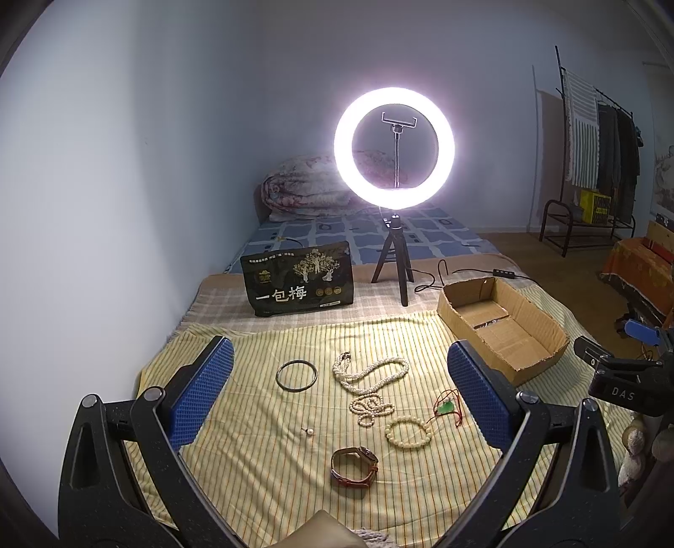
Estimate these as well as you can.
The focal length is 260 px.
Of the point at 216,152 and the point at 408,379, the one farther from the camera is the point at 216,152.
Of the point at 119,234 and the point at 488,146, the one farther from the camera is the point at 488,146.
Of the point at 381,446 and the point at 402,326, the one farther from the camera is the point at 402,326.
